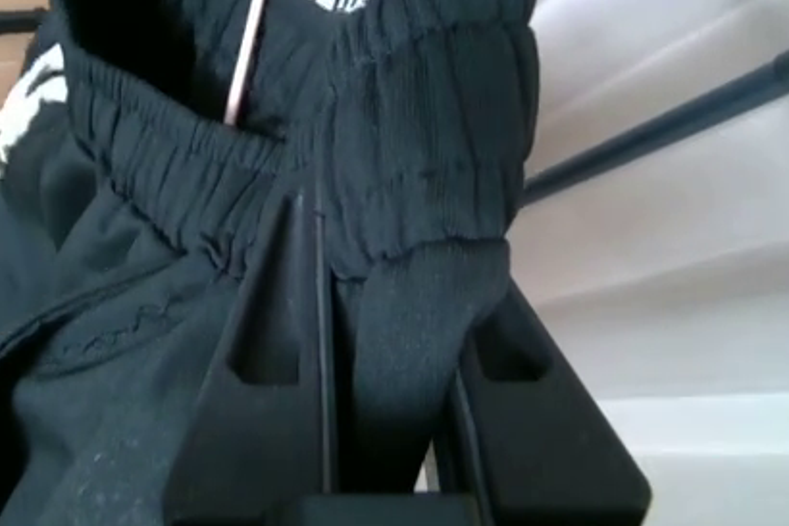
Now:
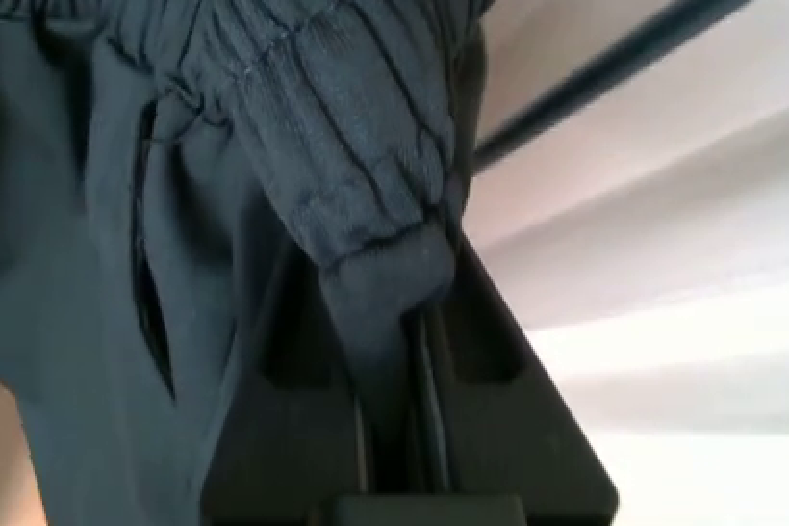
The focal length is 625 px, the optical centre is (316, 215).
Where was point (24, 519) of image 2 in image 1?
out of view
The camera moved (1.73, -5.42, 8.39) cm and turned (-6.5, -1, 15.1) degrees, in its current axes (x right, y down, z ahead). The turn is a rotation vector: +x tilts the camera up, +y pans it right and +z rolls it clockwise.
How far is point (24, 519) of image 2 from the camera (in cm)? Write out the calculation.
Match in image 1: out of view, so can't triangulate
Depth ≈ 98.2 cm
